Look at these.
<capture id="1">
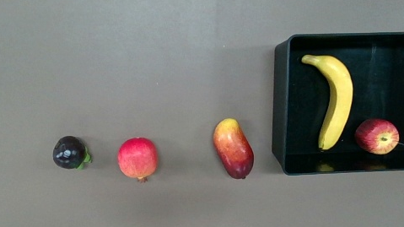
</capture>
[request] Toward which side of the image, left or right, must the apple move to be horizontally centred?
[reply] Left.
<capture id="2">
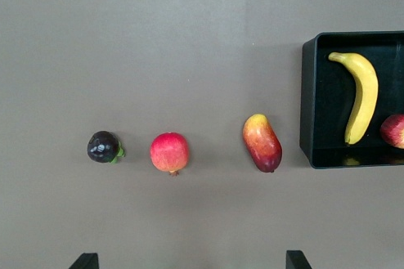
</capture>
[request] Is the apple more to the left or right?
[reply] Right.
